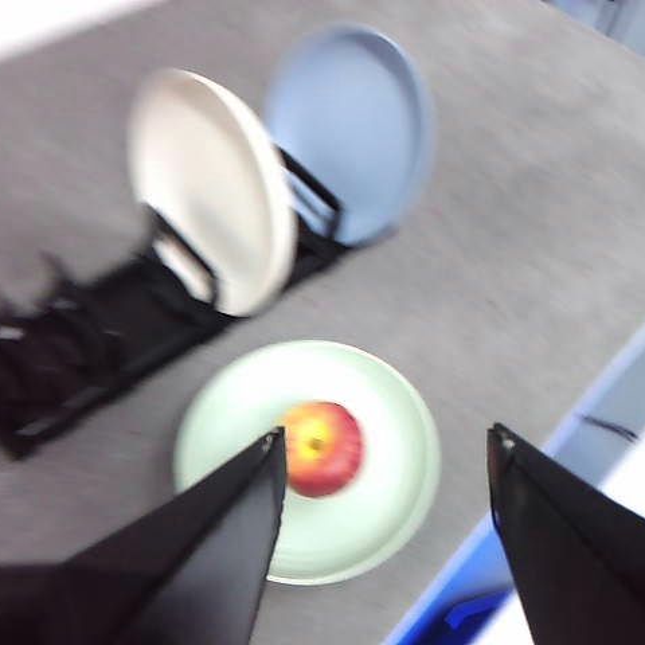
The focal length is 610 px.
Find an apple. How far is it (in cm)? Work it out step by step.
Location: (321, 433)
Opposite edges: (316, 401), (330, 493)
Size in pixels = √((330 - 316)² + (493 - 401)²) = 93 px
Actual size ≈ 6.8 cm
Distance = focal length · actual size / size in pixels = 610 · 6.8 / 93 = 44.6 cm
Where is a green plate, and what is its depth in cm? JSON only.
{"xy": [337, 536], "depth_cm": 46.8}
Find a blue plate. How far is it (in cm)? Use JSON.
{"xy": [346, 108], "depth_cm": 59.7}
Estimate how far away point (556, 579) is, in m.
0.094
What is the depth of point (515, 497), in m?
0.110
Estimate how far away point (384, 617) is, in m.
0.449
